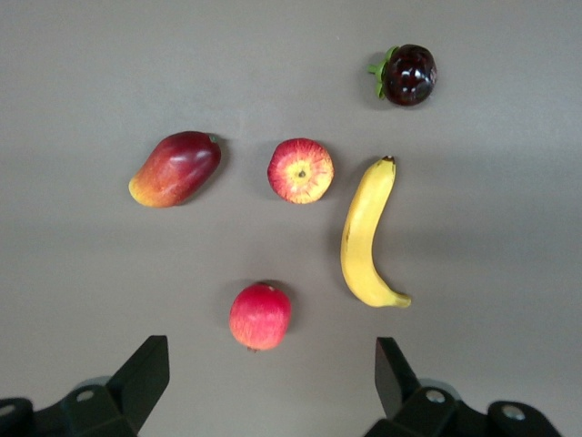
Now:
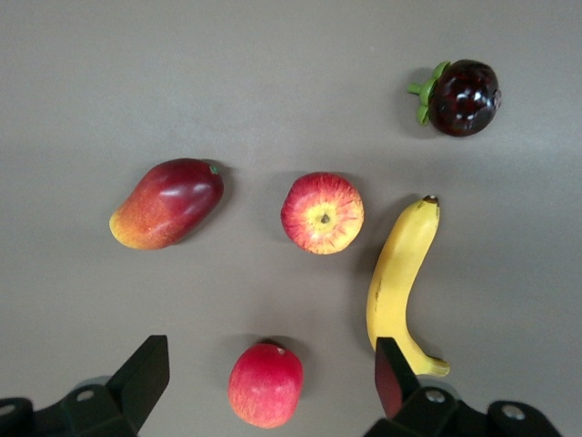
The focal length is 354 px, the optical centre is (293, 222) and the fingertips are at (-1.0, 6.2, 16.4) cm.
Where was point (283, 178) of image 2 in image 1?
[269, 146]
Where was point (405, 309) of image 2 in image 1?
[371, 250]
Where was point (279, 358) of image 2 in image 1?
[270, 293]
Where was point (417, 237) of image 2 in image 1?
[378, 189]
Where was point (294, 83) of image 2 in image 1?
[276, 67]
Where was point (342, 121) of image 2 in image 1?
[316, 97]
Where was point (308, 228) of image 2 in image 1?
[288, 182]
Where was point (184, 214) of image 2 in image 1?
[190, 175]
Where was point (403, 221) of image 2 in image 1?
[366, 177]
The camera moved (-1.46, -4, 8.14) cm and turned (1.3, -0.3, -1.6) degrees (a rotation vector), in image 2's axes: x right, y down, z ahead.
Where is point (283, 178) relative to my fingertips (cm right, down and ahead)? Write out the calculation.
In image 1: (269, 146)
Lens distortion: small
Corrected for the turn = (269, 146) rotated by (-1.3, 0.3, 1.6) degrees = (273, 154)
Shift in y = 154 - 178 = -24 px
Pixels from centre = 154 - 222 = -68 px
Depth = (focal length × move down - pixels from centre × move ahead) / shift = (354 × (-4) - (-68) × 8.14) / (-24) = (-1416 - (-553.52)) / (-24) = -862.48 / (-24) = 35.9 cm
Right of the camera = (x - centre x) × depth / focal length = (283 - 293) × 35.9 / 354 = -1.0 cm
Down from the camera = (y - centre y) × depth / focal length = (178 - 222) × 35.9 / 354 = -4.5 cm
From the fingertips = (right, down, depth) - fingertips = (-1.0, -4.5, 35.9) - (-1.0, 6.2, 16.4) = (0.0, -10.7, 19.5) cm
Is that point where the fingertips would close? no
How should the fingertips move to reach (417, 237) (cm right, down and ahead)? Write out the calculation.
In image 1: (378, 189)
Lens distortion: small
Corrected for the turn = (378, 189) rotated by (-1.3, 0.3, 1.6) degrees = (381, 199)
Shift in y = 199 - 237 = -38 px
Pixels from centre = 199 - 222 = -23 px
Depth = (focal length × move down - pixels from centre × move ahead) / shift = (354 × (-4) - (-23) × 8.14) / (-38) = (-1416 - (-187.22)) / (-38) = -1228.78 / (-38) = 32.3 cm
Right of the camera = (x - centre x) × depth / focal length = (417 - 293) × 32.3 / 354 = 11.3 cm
Down from the camera = (y - centre y) × depth / focal length = (237 - 222) × 32.3 / 354 = 1.4 cm
From the fingertips = (right, down, depth) - fingertips = (11.3, 1.4, 32.3) - (-1.0, 6.2, 16.4) = (12.3, -4.8, 15.9) cm
Is that point where the fingertips would close? no
